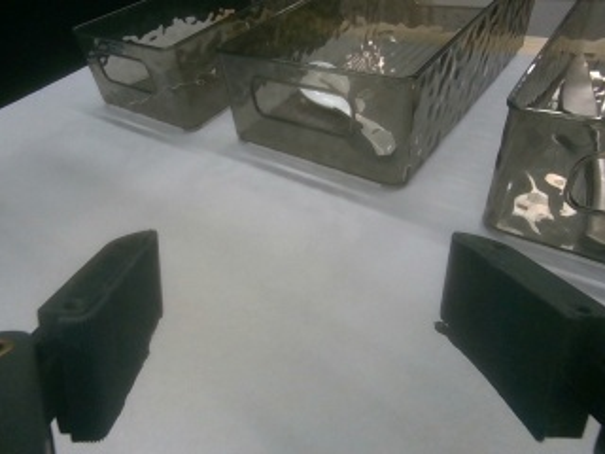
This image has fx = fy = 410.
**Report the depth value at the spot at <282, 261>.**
0.242 m

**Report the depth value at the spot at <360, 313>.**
0.212 m

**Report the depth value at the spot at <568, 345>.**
0.062 m

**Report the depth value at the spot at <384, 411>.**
0.176 m

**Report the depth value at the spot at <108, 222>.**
0.285 m

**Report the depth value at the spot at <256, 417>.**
0.178 m

